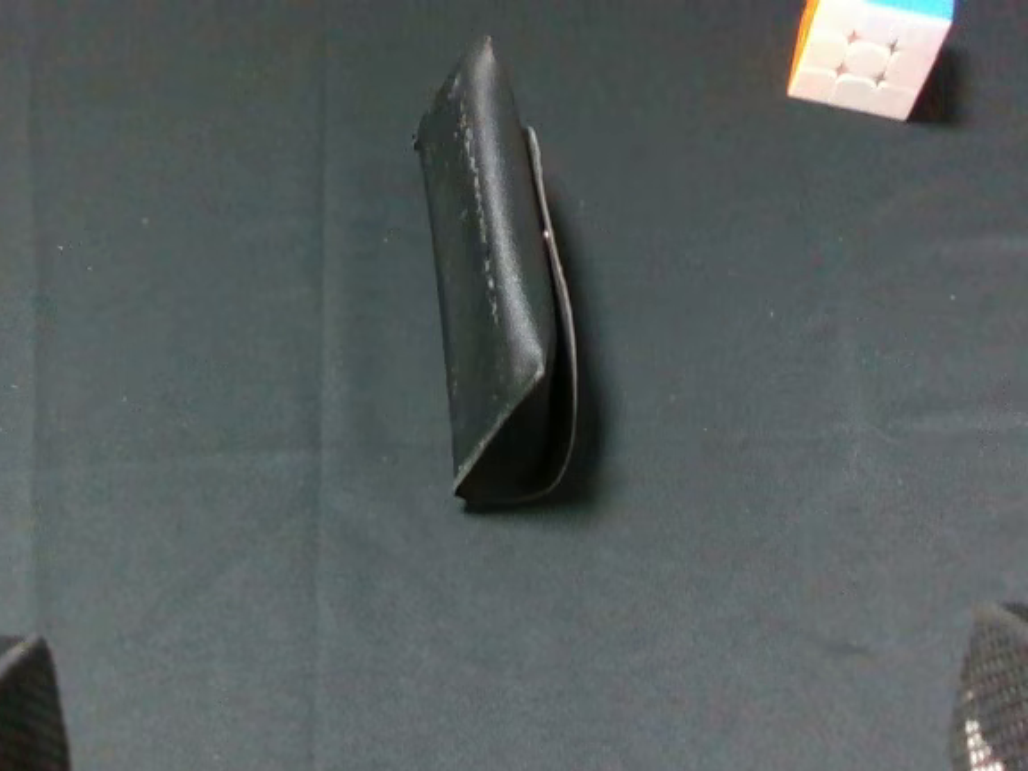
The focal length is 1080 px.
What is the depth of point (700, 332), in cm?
44.0
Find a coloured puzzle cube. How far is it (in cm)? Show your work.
Pixel: (868, 52)
Edge pixels: (800, 35), (935, 62)
Size in pixels = sqrt((935 - 800)^2 + (62 - 35)^2) = 138 px
True size: about 6.0 cm
Depth = focal length * true size / size in pixels = 1080 * 6.0 / 138 = 47.0 cm
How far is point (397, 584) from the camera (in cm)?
37.7
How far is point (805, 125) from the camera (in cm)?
50.7
